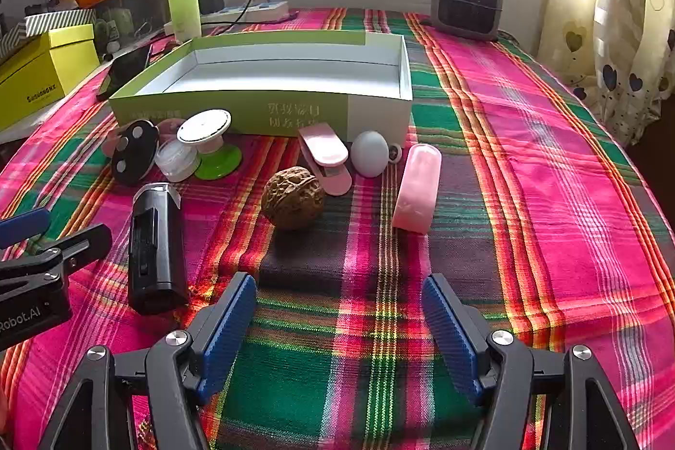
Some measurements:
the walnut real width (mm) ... 29
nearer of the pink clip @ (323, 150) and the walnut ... walnut
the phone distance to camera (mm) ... 321
